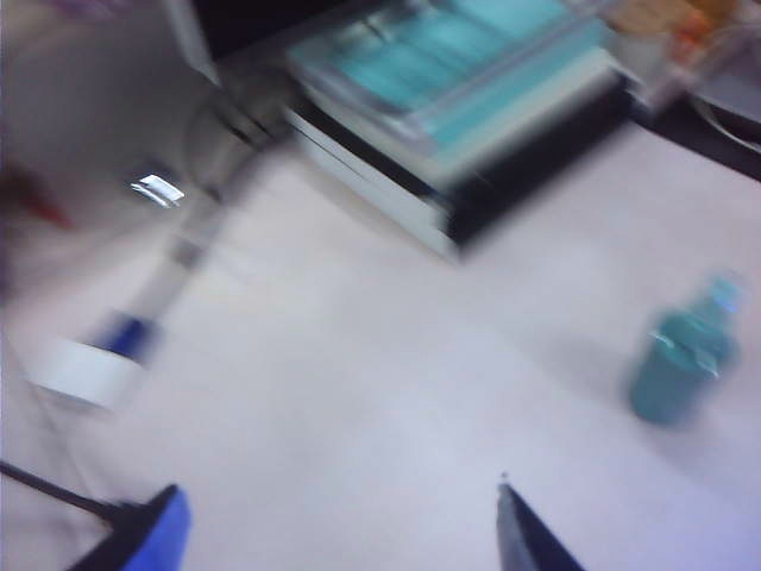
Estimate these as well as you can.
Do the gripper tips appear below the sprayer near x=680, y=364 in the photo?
yes
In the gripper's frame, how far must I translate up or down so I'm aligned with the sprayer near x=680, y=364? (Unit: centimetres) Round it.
11 centimetres down
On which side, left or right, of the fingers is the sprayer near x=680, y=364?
right
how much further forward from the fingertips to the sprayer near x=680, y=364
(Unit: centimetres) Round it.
about 19 centimetres
